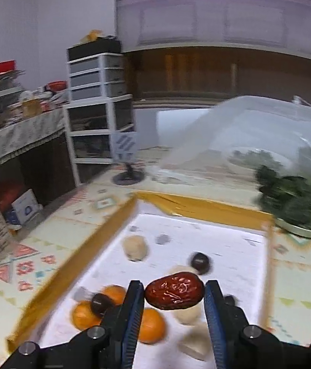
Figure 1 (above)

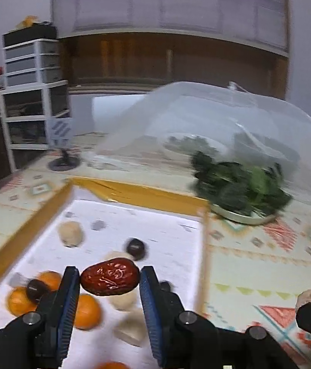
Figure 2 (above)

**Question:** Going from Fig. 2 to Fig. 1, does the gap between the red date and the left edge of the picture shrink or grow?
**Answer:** grow

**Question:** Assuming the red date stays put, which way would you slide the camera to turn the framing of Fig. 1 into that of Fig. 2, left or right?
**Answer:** right

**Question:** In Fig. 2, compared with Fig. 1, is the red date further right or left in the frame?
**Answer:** left

